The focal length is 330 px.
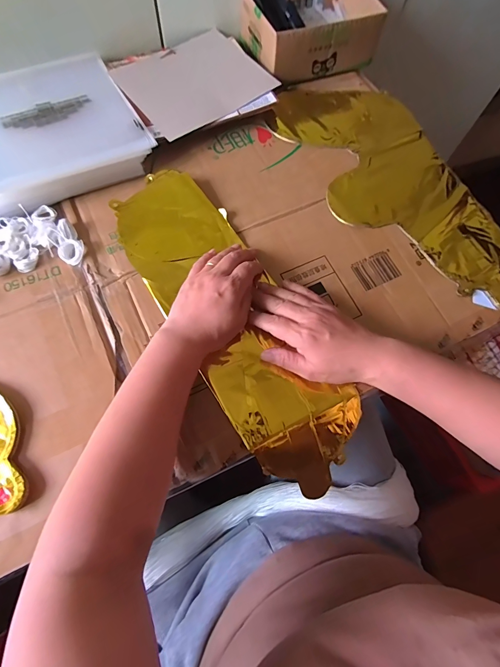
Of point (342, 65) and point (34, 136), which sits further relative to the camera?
point (342, 65)

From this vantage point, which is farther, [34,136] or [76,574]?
[34,136]

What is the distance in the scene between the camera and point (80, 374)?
35.3 centimetres

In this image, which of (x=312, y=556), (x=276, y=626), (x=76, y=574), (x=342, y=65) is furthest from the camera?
(x=342, y=65)

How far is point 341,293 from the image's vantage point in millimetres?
408

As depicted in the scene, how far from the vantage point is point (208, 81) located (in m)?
0.493

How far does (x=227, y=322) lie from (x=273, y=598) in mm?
284

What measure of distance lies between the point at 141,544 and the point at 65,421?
158 mm

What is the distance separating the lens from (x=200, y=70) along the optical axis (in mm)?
503

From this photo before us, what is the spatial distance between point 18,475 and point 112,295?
205 mm

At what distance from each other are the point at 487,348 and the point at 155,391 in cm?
85.3

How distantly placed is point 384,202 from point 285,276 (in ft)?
0.600

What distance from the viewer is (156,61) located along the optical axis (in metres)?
0.510

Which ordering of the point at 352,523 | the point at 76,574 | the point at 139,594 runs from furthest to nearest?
the point at 352,523, the point at 139,594, the point at 76,574

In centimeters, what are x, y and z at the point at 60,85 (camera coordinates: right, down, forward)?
(-26.9, -35.1, 47.7)

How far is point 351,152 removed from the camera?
48.5 centimetres

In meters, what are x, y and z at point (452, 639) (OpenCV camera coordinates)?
(0.122, 0.185, 0.195)

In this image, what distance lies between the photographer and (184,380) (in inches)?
12.27

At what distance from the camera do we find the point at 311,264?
42.0 centimetres

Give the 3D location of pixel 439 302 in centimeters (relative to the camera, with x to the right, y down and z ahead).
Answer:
(23.6, -3.8, 41.6)

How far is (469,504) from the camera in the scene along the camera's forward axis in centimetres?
60.9

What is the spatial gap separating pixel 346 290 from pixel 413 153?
0.246m

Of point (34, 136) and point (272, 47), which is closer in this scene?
point (34, 136)
